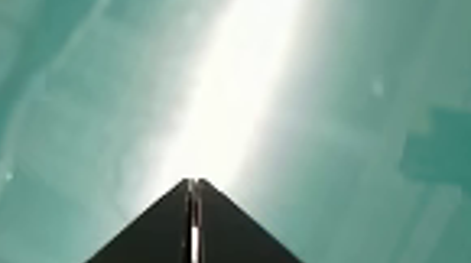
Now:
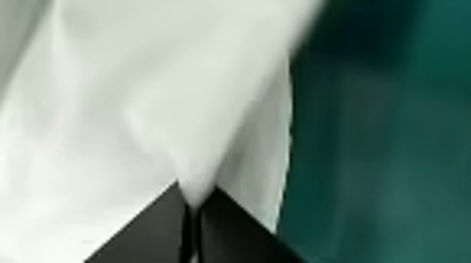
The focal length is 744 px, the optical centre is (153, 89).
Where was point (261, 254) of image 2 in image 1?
on the gripper
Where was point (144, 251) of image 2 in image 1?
on the gripper
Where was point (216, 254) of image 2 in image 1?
on the gripper
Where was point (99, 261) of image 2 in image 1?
on the gripper
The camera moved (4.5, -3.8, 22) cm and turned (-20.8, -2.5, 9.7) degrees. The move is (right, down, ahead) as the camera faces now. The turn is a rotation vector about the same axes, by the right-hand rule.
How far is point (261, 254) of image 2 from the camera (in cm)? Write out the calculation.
Match in image 1: it moves with the camera, so can't triangulate
Depth by eye ≈ 12.4 cm
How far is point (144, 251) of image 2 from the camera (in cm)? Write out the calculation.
Match in image 1: it moves with the camera, so can't triangulate
Depth by eye ≈ 12.6 cm
